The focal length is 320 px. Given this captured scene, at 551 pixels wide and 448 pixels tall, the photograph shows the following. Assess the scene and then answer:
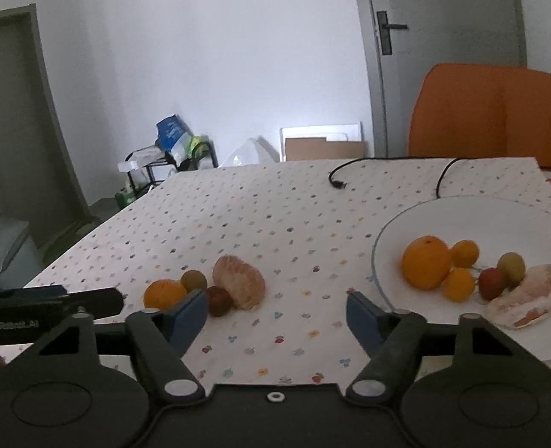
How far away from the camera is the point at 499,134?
1.800 feet

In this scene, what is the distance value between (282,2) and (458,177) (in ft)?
4.821

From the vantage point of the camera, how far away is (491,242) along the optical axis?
0.248 m

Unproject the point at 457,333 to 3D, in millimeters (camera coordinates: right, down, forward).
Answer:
(49, 30, 74)

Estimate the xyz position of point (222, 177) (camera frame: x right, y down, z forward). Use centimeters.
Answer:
(-9.4, -8.3, 56.1)

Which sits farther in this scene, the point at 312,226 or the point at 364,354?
the point at 312,226

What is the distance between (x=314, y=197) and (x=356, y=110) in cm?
131.5

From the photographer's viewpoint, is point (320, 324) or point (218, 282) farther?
point (218, 282)

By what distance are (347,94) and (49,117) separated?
7.399 feet

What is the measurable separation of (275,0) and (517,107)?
4.446ft

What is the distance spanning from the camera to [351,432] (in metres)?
0.045

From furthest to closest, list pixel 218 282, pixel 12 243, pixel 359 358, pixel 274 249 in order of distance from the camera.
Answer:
pixel 12 243, pixel 274 249, pixel 218 282, pixel 359 358

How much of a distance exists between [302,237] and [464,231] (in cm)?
16.6

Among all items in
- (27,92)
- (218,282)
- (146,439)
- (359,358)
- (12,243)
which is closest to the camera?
(146,439)

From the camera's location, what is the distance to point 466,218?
0.266m

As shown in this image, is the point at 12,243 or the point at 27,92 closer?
the point at 12,243

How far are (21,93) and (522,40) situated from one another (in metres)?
3.282

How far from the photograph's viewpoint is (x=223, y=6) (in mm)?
1461

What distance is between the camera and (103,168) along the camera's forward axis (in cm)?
231.7

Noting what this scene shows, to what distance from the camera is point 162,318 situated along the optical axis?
93mm

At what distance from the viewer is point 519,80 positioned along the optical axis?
502 millimetres

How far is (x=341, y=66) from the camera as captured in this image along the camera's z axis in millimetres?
1457

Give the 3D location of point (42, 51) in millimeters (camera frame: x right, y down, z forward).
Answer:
(-1971, -1442, 1869)
